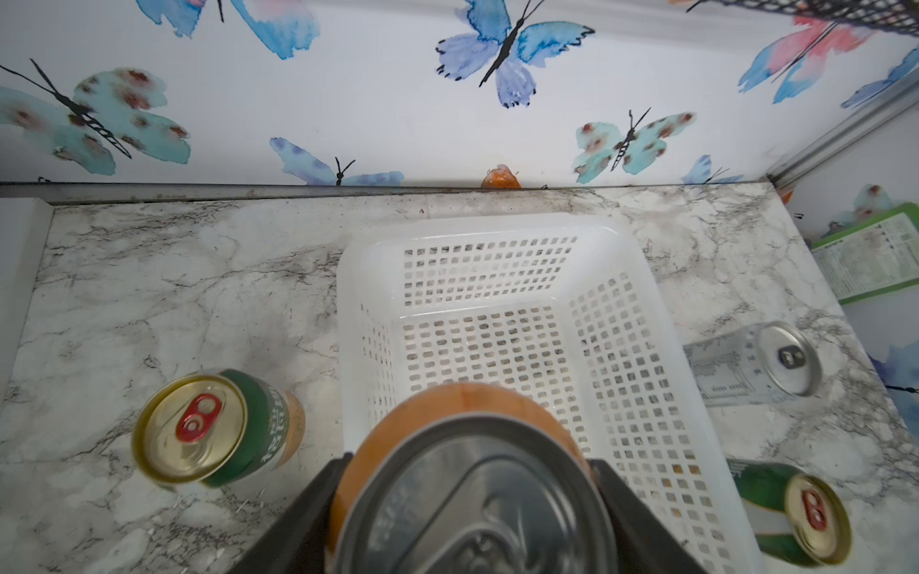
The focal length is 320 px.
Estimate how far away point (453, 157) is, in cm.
37.6
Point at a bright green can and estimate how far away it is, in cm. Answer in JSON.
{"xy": [218, 427], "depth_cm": 17.8}
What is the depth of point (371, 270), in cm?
24.7
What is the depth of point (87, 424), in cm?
25.5
